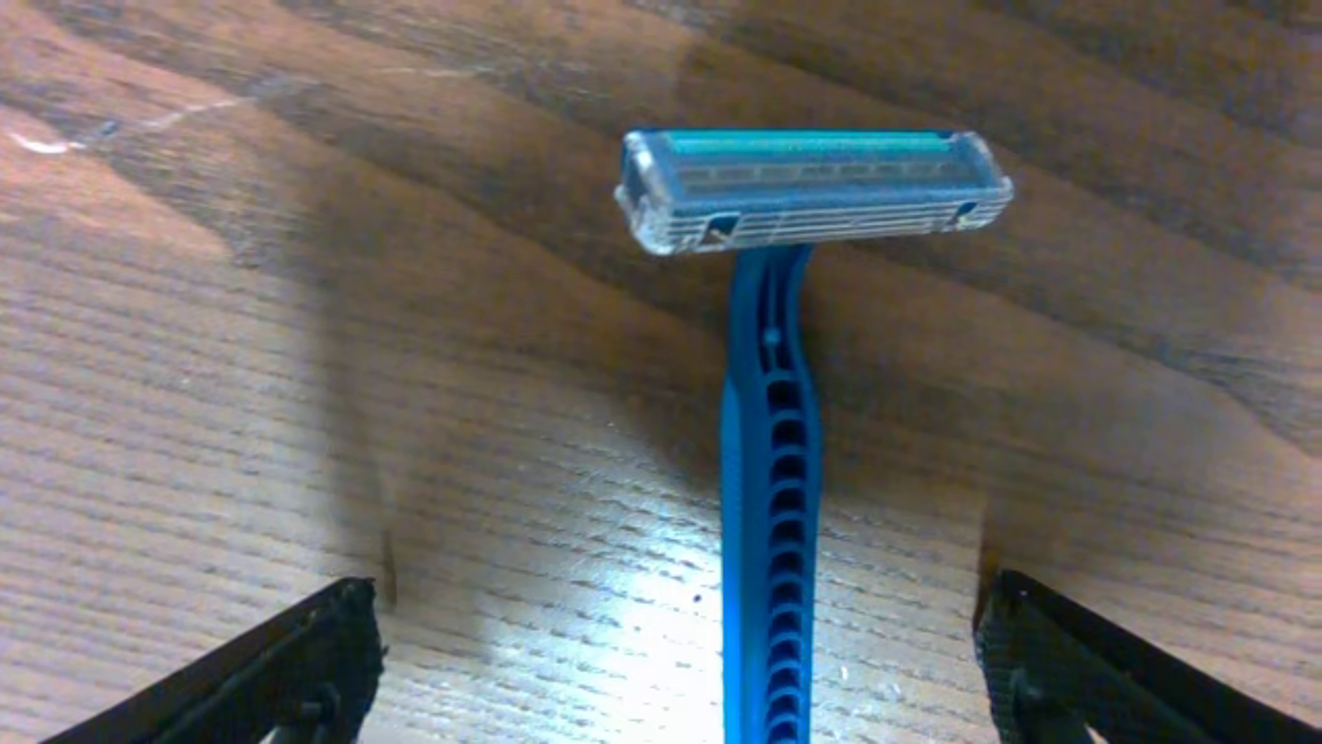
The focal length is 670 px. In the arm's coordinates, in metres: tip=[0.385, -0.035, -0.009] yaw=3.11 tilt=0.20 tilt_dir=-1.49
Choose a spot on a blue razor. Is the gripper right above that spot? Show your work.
Blue razor: at (769, 476)
Where the gripper would land: (660, 595)
Error right in the image ≈ 0.013 m
Error up in the image ≈ 0.023 m
Image right, in the arm's axes = (cos(yaw), sin(yaw)) = (cos(3.11), sin(3.11)) = (-1.000, 0.032)
Image up, in the arm's axes = (-sin(yaw), cos(yaw)) = (-0.032, -1.000)
Move = error right * image right + error up * image up = 0.013 * (-1.000, 0.032) + 0.023 * (-0.032, -1.000) = (-0.014, -0.023) m
Target = tip + move = (0.385, -0.035) + (-0.014, -0.023) = (0.371, -0.058) m
Distance to move = sqrt((-0.014)^2 + (-0.023)^2) = 0.027 m
Lined up (within 0.02 m)? 0.027 >= 0.02, so no
